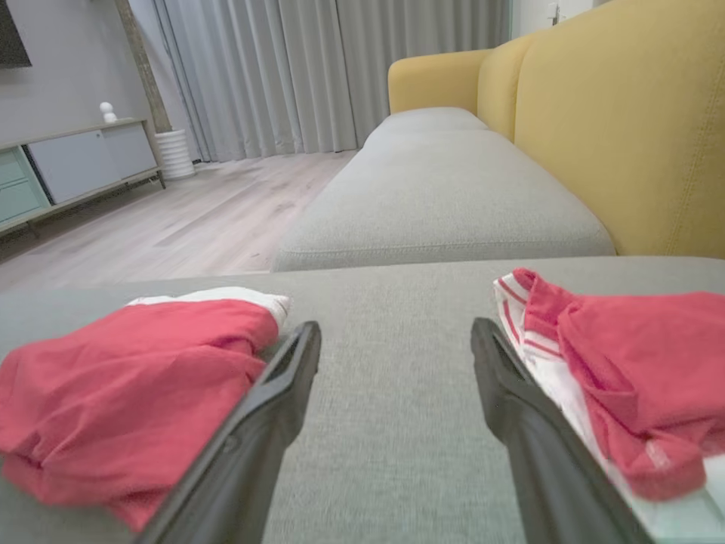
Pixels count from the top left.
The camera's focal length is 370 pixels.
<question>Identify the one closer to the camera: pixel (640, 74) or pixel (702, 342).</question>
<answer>Pixel (702, 342)</answer>
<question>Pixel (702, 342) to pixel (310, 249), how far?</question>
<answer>~500 millimeters</answer>
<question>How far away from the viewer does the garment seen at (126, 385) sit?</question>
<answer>~187 millimeters</answer>
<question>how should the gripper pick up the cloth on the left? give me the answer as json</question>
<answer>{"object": "cloth on the left", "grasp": "pinch a raised fold between the fingers", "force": "gentle", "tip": "lift slowly so it doesn't slip out or drag"}</answer>
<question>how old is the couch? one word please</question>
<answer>unknown</answer>
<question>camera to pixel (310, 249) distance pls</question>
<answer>~600 millimeters</answer>
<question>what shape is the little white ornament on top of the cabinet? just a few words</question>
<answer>like two stacked balls</answer>
